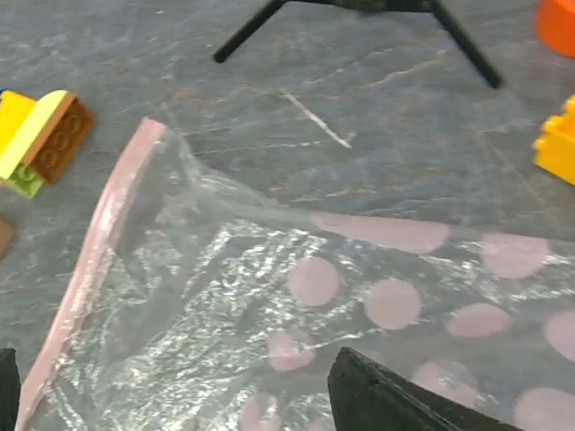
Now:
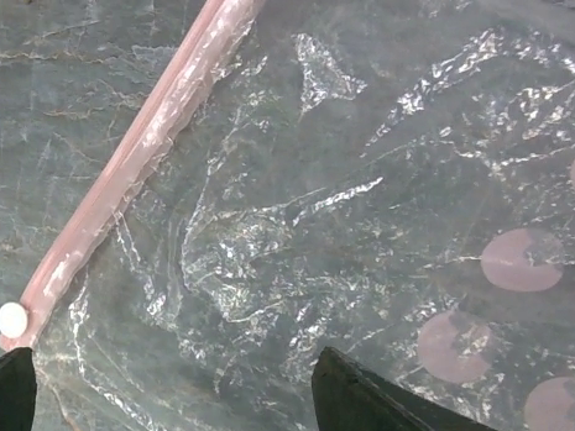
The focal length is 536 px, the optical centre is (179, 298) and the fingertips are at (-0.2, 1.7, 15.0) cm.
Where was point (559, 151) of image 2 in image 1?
[276, 279]
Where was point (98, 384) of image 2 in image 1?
out of view
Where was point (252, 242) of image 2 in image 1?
[131, 378]
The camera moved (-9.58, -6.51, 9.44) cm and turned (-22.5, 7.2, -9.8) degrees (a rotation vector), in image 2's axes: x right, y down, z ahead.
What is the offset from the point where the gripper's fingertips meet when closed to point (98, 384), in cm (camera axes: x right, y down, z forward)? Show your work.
Match in image 1: out of view, so can't triangulate
Depth ≈ 23.9 cm
Right of the camera = (x − centre x) × depth ÷ focal length = (98 − 179) × 23.9 ÷ 536 = -3.6 cm
Down from the camera = (y − centre y) × depth ÷ focal length = (384 − 298) × 23.9 ÷ 536 = 3.8 cm
Offset = (right, down, depth) − fingertips = (-3.6, 3.8, 23.9) − (-0.2, 1.7, 15.0) = (-3.4, 2.1, 8.9) cm
Would closing now pinch that exact spot? no
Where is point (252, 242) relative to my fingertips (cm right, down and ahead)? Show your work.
Match in image 1: (131, 378)
Lens distortion: small
With the camera's turn undone = (131, 378) rotated by (22.5, -7.2, 9.8) degrees = (65, 148)
Parallax in x = 65 − 252 = -187 px
Pixels from centre = 65 − 179 = -114 px
Depth = (focal length × move right − pixels from centre × move ahead) ÷ parallax = (536 × (-9.58) − (-114) × 9.44) ÷ (-187) = (-5134.88 − (-1076.16)) ÷ (-187) = -4058.72 ÷ (-187) = 21.7 cm
Right of the camera = (x − centre x) × depth ÷ focal length = (252 − 179) × 21.7 ÷ 536 = 3.0 cm
Down from the camera = (y − centre y) × depth ÷ focal length = (242 − 298) × 21.7 ÷ 536 = -2.3 cm
Offset = (right, down, depth) − fingertips = (3.0, -2.3, 21.7) − (-0.2, 1.7, 15.0) = (3.2, -4.0, 6.7) cm
Would closing now pinch that exact spot? no
